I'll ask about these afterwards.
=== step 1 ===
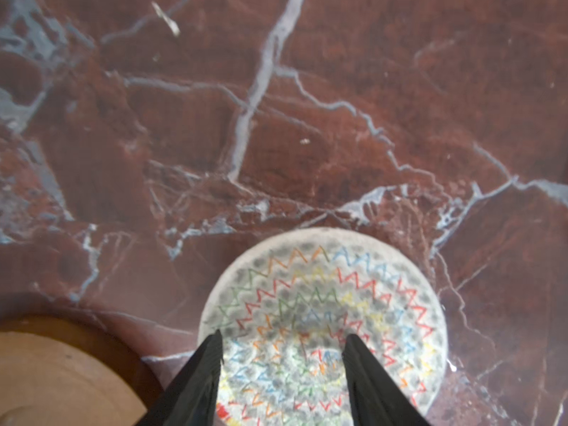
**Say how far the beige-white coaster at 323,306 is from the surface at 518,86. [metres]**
0.110

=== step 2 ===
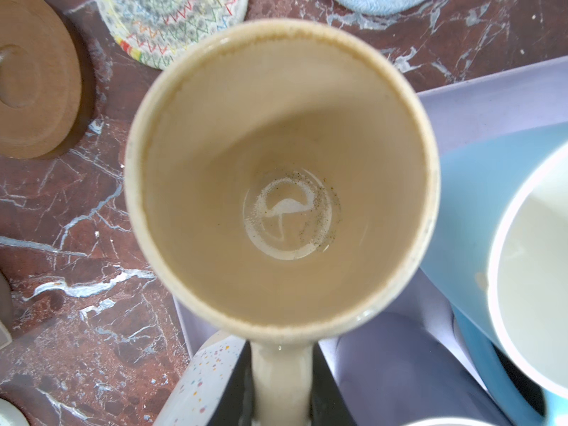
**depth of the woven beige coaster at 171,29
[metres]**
0.160

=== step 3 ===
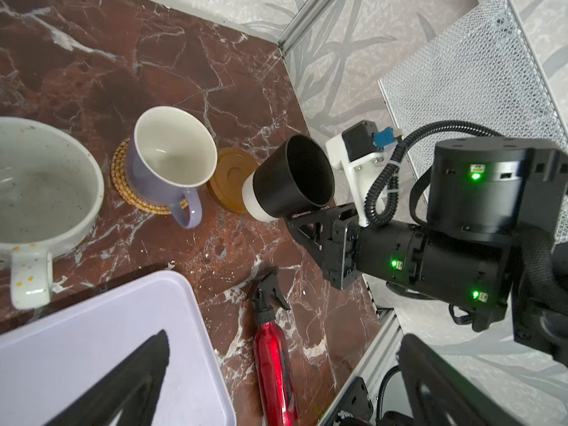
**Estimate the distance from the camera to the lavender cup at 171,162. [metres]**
0.333

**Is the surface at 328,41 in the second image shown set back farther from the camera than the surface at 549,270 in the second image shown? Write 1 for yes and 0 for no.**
0

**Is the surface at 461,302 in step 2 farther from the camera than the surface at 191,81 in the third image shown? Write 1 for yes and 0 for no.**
0

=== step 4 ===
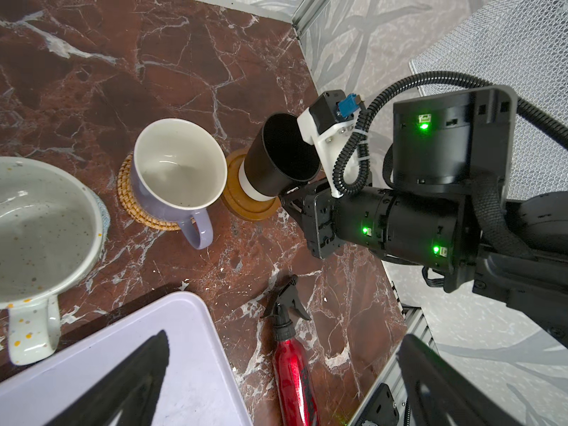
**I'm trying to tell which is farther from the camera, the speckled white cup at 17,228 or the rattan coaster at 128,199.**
rattan coaster

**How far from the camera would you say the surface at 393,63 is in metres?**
0.488

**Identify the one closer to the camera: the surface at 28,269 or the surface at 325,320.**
surface at 28,269

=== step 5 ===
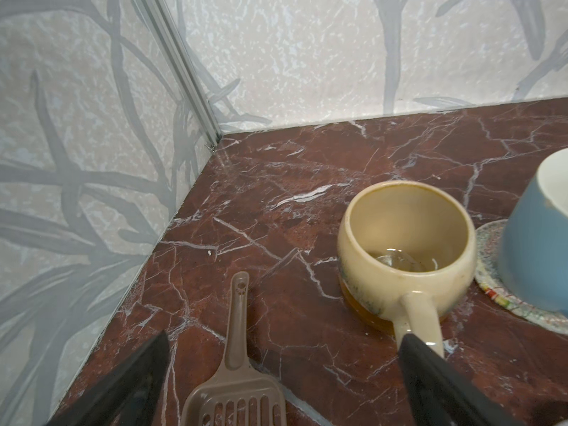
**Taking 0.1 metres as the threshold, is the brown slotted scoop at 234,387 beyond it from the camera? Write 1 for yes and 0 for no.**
1

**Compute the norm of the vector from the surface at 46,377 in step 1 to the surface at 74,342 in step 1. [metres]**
0.018

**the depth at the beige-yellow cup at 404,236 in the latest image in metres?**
0.232

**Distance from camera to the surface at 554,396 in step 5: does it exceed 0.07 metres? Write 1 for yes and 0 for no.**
1

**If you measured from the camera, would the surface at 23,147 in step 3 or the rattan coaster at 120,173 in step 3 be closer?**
surface at 23,147 in step 3

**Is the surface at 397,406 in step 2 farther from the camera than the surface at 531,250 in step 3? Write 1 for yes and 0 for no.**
0

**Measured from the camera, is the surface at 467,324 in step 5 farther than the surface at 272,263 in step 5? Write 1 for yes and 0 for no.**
0

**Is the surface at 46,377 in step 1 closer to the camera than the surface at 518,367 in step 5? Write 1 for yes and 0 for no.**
1

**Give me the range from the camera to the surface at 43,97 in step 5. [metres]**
0.290

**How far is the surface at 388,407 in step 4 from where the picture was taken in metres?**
0.439

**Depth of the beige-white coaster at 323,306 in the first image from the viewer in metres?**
0.096

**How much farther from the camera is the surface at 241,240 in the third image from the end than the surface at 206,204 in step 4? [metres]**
0.150

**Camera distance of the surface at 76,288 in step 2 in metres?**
0.206

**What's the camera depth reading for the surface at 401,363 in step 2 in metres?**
0.130

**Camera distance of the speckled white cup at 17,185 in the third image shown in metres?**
0.227

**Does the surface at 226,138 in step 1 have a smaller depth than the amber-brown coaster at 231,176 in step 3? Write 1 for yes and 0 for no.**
1

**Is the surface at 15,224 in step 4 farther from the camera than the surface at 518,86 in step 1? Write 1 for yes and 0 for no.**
1

